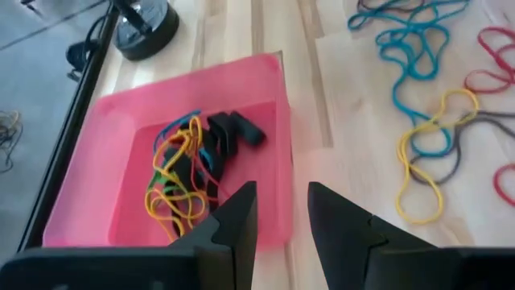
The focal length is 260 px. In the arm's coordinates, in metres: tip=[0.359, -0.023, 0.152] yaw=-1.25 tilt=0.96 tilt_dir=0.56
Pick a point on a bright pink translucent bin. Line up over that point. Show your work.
Bright pink translucent bin: pixel (99, 217)
Going straight down, the gripper lands at: (327, 253)
Offset right in the image ≈ -0.260 m
Offset up in the image ≈ 0.054 m
Image right, in the arm's axes = (cos(yaw), sin(yaw)) = (cos(-1.25), sin(-1.25)) = (0.315, -0.949)
Image up, in the arm's axes = (-sin(yaw), cos(yaw)) = (0.949, 0.315)
Move = offset right × image right + offset up × image up = -0.260 × (0.315, -0.949) + 0.054 × (0.949, 0.315) = (-0.031, 0.264) m
Target = tip + move = (0.359, -0.023) + (-0.031, 0.264) = (0.328, 0.241) m
Distance to move = √((-0.031)² + 0.264²) = 0.266 m
Already lined up (within 0.02 m)? 0.266 ≥ 0.02, so no
